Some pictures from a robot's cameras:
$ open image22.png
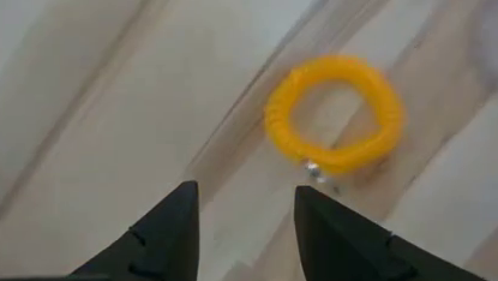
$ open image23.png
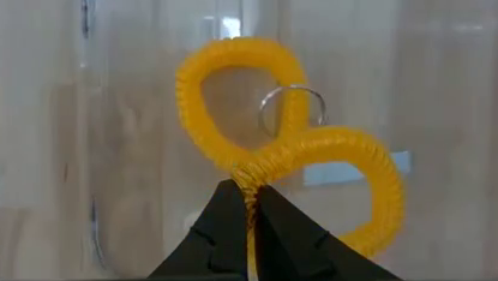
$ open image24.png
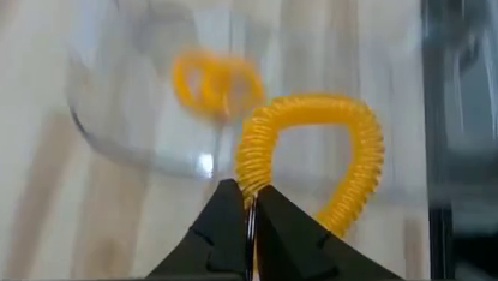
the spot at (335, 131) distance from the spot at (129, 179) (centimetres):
17.7
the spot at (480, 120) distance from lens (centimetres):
37.5
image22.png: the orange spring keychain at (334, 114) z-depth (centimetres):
17.1
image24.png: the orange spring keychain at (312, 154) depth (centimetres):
33.0
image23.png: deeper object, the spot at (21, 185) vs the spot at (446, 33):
spot at (446, 33)
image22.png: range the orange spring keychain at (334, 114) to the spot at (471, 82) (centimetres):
6.3
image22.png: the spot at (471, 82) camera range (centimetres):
17.7
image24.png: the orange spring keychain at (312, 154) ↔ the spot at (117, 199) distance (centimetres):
16.0
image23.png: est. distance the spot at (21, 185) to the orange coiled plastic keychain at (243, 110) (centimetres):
9.3
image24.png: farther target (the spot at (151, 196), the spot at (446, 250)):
spot at (446, 250)
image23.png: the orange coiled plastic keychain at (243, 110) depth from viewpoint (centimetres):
15.6
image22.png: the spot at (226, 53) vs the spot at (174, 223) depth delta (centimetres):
8.4
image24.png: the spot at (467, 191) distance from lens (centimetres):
35.5
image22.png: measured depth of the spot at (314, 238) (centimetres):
9.0
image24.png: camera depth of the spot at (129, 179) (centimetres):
28.4
